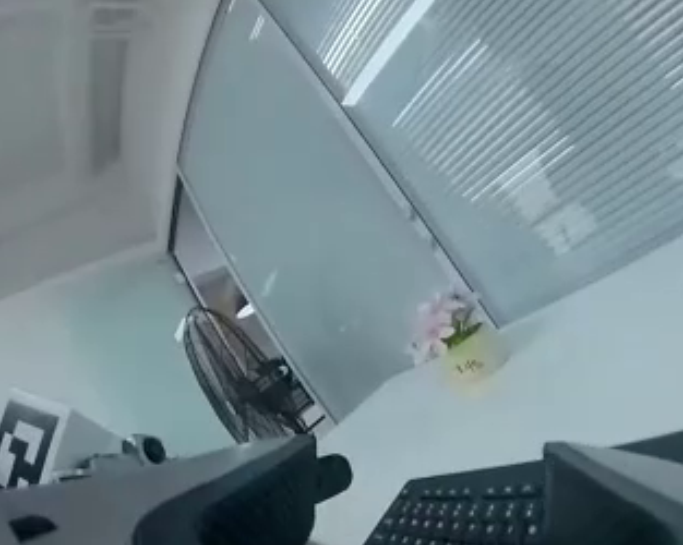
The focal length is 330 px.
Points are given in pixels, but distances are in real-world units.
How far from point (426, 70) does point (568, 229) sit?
49.8cm

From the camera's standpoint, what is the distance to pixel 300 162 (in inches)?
44.04

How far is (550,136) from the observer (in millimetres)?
550

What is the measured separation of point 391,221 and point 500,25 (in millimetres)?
557

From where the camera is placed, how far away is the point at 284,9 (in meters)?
0.962

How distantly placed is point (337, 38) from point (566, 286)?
90.7 cm

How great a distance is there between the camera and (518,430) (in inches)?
12.81

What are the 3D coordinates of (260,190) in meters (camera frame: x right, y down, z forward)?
(-0.328, -0.325, 1.335)

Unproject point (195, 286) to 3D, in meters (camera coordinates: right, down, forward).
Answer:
(-1.104, 0.101, 2.494)

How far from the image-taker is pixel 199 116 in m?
1.526

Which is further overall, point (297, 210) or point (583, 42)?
point (297, 210)

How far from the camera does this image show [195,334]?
1312mm

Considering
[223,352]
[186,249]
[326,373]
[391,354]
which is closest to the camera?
[391,354]

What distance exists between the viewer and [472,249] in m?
0.764

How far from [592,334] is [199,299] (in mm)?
2520

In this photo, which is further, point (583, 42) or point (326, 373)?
point (326, 373)

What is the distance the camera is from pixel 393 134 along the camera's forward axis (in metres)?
0.824

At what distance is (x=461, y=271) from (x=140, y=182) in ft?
8.639

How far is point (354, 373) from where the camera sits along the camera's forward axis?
4.273 feet

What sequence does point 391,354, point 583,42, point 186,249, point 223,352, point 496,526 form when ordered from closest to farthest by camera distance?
point 496,526
point 583,42
point 391,354
point 223,352
point 186,249

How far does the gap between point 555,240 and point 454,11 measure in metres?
0.566

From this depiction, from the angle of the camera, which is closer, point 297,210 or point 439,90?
point 439,90

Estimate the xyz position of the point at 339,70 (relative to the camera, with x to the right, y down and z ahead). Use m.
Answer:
(-0.027, -0.579, 0.886)
